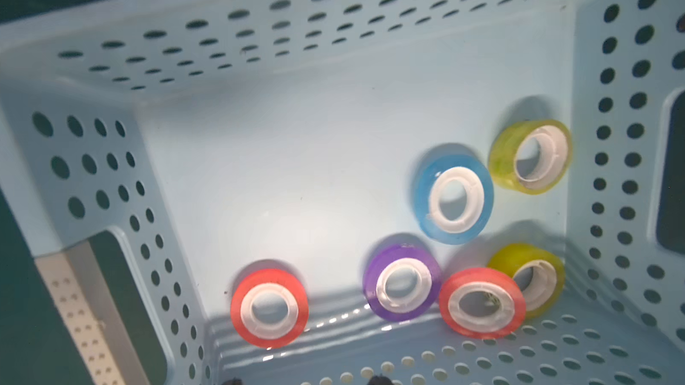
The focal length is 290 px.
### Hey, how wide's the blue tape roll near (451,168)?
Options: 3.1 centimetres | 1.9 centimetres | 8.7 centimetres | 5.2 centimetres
5.2 centimetres

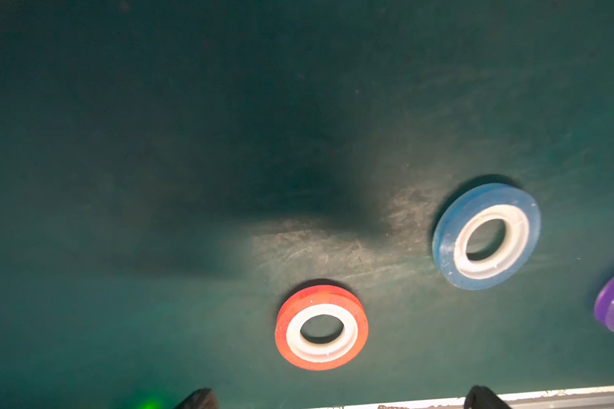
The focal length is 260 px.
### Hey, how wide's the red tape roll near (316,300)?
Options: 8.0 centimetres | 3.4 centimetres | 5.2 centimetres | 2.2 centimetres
5.2 centimetres

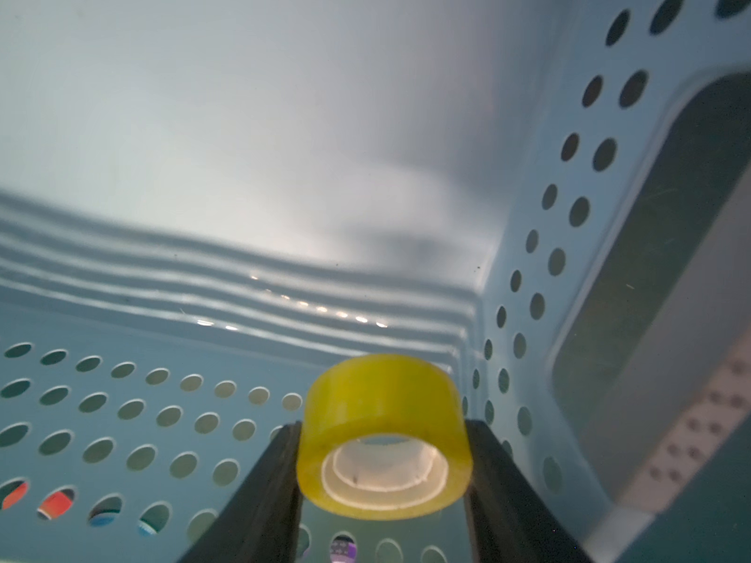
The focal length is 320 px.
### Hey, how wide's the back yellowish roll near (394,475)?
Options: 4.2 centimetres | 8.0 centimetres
4.2 centimetres

